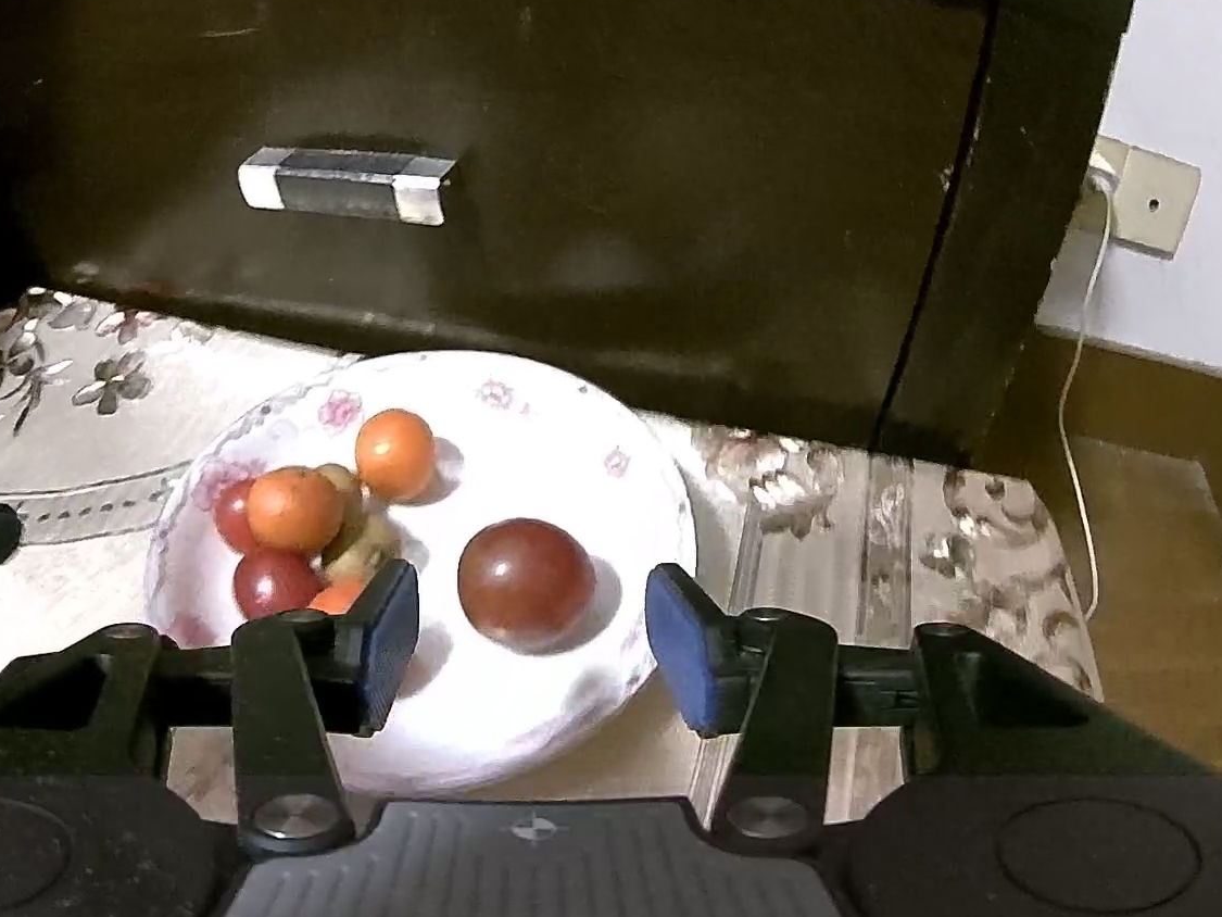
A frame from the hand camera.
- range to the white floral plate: 11.9 inches
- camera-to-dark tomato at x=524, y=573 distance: 8.8 inches
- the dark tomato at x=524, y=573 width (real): 1.5 inches
